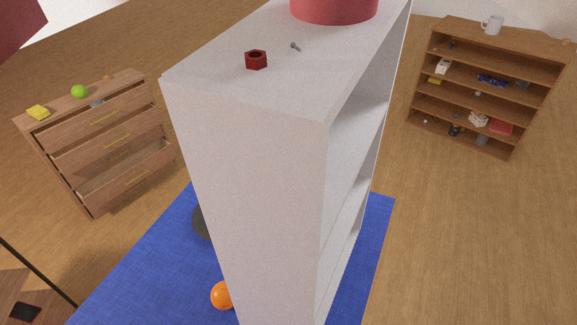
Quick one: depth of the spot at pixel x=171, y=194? ~2.29 m
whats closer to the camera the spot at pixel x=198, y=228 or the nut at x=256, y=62 the nut at x=256, y=62
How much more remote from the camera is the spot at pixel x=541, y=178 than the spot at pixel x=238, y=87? ~2.05 m
